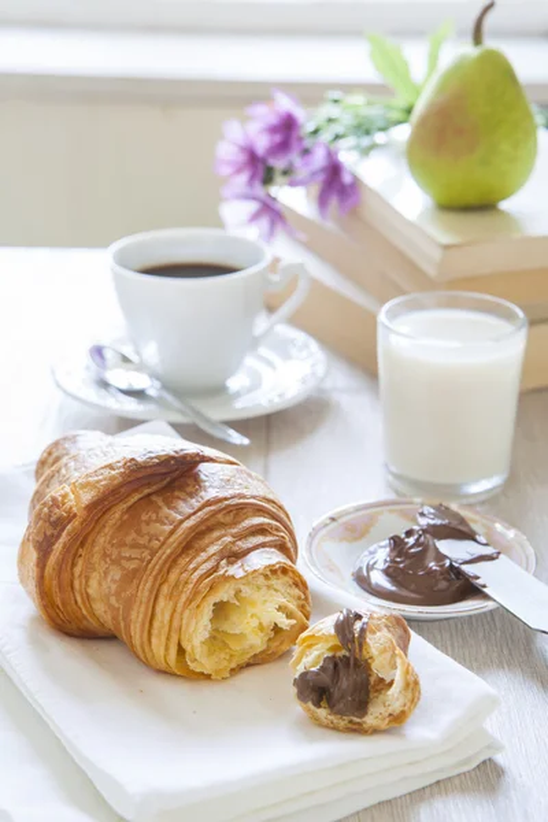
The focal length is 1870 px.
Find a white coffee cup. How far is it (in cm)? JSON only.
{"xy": [199, 306], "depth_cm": 94.0}
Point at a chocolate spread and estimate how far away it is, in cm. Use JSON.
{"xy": [424, 561], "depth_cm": 76.7}
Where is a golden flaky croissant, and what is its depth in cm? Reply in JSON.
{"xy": [162, 552], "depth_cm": 70.8}
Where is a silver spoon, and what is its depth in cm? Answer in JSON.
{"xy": [148, 385], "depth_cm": 95.9}
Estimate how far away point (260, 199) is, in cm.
108.0
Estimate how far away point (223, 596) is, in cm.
70.6
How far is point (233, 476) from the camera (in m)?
0.74
